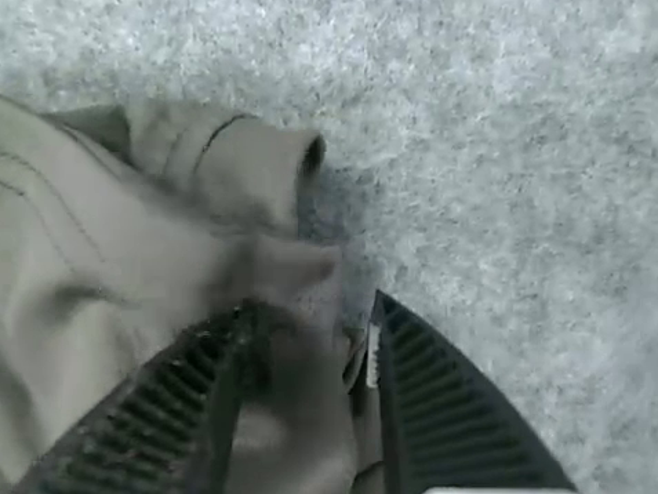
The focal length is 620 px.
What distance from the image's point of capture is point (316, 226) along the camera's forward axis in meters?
0.15

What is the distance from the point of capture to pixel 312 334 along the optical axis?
0.454 ft

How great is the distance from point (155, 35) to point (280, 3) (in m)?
0.03

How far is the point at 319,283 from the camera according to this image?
136mm

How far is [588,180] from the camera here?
0.15 m

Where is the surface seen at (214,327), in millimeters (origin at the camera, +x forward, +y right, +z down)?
(122, -22, 16)

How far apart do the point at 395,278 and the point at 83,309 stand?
7.4 cm

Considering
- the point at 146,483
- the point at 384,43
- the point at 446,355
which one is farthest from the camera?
the point at 384,43

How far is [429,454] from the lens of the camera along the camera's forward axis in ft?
0.30

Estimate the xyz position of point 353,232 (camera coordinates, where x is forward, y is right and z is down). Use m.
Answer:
(0.155, 0.006, -0.004)

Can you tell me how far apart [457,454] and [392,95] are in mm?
85

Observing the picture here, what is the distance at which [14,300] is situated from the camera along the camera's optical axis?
13.7 centimetres

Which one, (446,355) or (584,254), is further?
(584,254)

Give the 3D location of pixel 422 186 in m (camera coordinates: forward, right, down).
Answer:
(0.151, 0.023, -0.014)

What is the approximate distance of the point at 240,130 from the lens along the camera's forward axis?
0.444 feet

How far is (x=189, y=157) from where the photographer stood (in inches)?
5.35

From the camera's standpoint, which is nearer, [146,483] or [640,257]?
[146,483]

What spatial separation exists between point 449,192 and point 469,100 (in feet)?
0.07

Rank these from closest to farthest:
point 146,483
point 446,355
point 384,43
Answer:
point 146,483 < point 446,355 < point 384,43

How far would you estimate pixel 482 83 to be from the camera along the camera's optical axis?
14.4cm

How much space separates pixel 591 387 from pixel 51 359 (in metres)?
0.13

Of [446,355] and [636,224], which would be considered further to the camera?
[636,224]

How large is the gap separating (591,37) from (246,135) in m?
0.08
